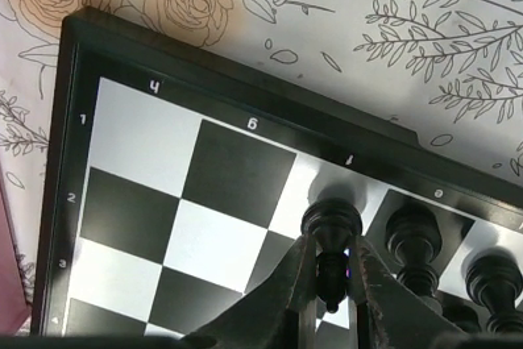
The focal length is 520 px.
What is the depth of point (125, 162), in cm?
17.0
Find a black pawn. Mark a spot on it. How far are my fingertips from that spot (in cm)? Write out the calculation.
Where the fingertips would meet: at (329, 251), depth ≈ 14.9 cm
Black pawn: at (493, 277), depth ≈ 17.2 cm
Forward = object depth - fingertip depth = 17.2 - 14.9 = 2.3 cm
Right of the fingertips ≈ 5.4 cm
Down from the fingertips ≈ 1.2 cm
Total distance = sqrt(forward^2 + right^2 + down^2) = sqrt(2.3^2 + 5.4^2 + 1.2^2) = 6.0 cm
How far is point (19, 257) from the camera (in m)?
0.215
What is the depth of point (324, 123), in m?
0.159
